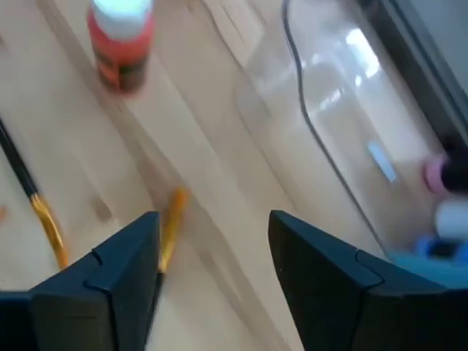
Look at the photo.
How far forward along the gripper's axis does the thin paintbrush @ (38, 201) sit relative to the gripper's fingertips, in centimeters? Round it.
around 10cm
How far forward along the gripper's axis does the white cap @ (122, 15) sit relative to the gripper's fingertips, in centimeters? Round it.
around 6cm
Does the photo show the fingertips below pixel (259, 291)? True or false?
false
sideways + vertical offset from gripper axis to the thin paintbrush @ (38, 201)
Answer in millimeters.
left by 114mm, then down by 37mm
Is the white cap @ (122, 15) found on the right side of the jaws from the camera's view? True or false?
false
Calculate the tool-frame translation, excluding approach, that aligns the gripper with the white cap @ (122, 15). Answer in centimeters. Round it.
left by 4cm, then up by 7cm
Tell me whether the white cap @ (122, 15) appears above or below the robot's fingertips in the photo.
above
